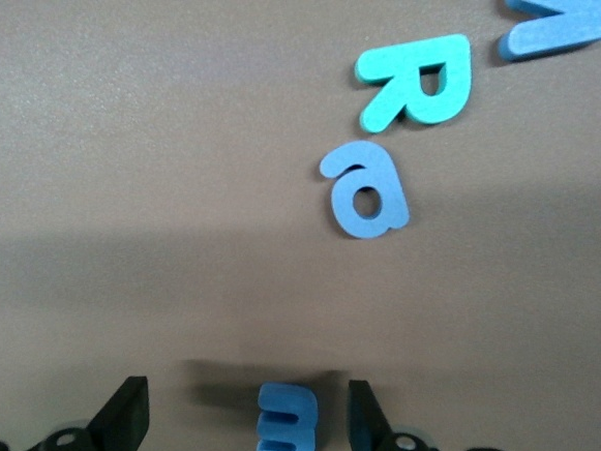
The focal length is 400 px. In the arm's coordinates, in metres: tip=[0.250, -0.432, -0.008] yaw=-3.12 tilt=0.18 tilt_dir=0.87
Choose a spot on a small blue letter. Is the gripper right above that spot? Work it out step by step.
Small blue letter: pixel (570, 26)
Spot straight below the gripper: (249, 398)
Offset right in the picture: about 0.102 m
Offset up in the picture: about 0.135 m
Picture right, in the arm's axes = (cos(yaw), sin(yaw)) = (cos(-3.12), sin(-3.12)) = (-1.000, -0.022)
Picture up, in the arm's axes = (-sin(yaw), cos(yaw)) = (0.022, -1.000)
Move = offset right * picture right + offset up * picture up = 0.102 * (-1.000, -0.022) + 0.135 * (0.022, -1.000) = (-0.099, -0.137) m
New position = tip + move = (0.250, -0.432) + (-0.099, -0.137) = (0.151, -0.569) m
Length of the move = sqrt((-0.099)^2 + (-0.137)^2) = 0.169 m
Lined up (within 0.02 m)? 0.169 >= 0.02, so no
